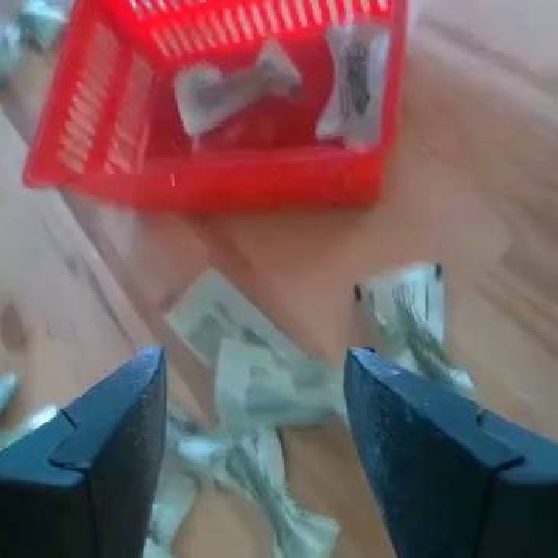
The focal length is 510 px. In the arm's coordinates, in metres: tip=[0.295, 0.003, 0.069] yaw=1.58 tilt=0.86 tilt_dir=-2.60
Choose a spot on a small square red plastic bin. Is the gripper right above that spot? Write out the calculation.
Small square red plastic bin: at (115, 152)
Where the gripper would land: (366, 404)
Gap right in the image ≈ -0.100 m
Gap up in the image ≈ 0.120 m
Image right, in the arm's axes = (cos(yaw), sin(yaw)) = (cos(1.58), sin(1.58)) = (-0.009, 1.000)
Image up, in the arm's axes = (-sin(yaw), cos(yaw)) = (-1.000, -0.009)
Move = gap right · image right + gap up · image up = -0.100 · (-0.009, 1.000) + 0.120 · (-1.000, -0.009) = (-0.119, -0.101) m
New position = tip + move = (0.295, 0.003) + (-0.119, -0.101) = (0.176, -0.098) m
Length of the move = √((-0.119)² + (-0.101)²) = 0.156 m
Lined up (within 0.02 m)? 0.156 ≥ 0.02, so no
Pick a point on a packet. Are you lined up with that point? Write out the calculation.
Packet: at (214, 95)
Where the gripper would land: (366, 404)
Gap right in the image ≈ -0.055 m
Gap up in the image ≈ 0.146 m
Image right, in the arm's axes = (cos(yaw), sin(yaw)) = (cos(1.58), sin(1.58)) = (-0.009, 1.000)
Image up, in the arm's axes = (-sin(yaw), cos(yaw)) = (-1.000, -0.009)
Move = gap right · image right + gap up · image up = -0.055 · (-0.009, 1.000) + 0.146 · (-1.000, -0.009) = (-0.146, -0.056) m
New position = tip + move = (0.295, 0.003) + (-0.146, -0.056) = (0.149, -0.053) m
Length of the move = √((-0.146)² + (-0.056)²) = 0.156 m
Lined up (within 0.02 m)? 0.156 ≥ 0.02, so no
